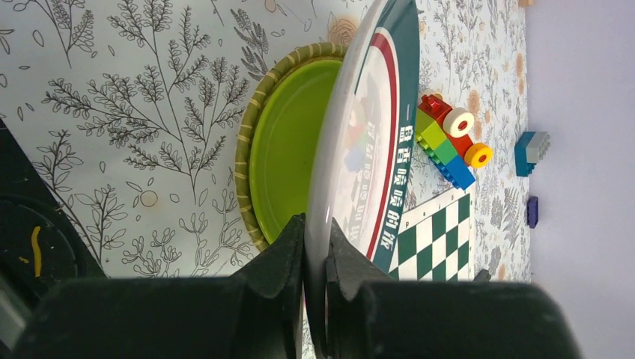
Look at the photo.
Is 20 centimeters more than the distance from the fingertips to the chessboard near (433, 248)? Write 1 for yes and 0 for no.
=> 0
